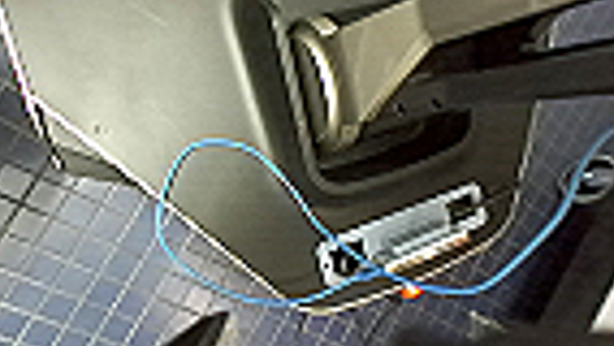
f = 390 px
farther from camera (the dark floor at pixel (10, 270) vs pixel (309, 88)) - The dark floor at pixel (10, 270)
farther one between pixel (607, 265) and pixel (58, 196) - Pixel (607, 265)
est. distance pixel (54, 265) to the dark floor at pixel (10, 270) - 61 mm
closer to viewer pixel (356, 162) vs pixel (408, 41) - Pixel (408, 41)
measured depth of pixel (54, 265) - 601 mm
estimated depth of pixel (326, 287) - 416 mm
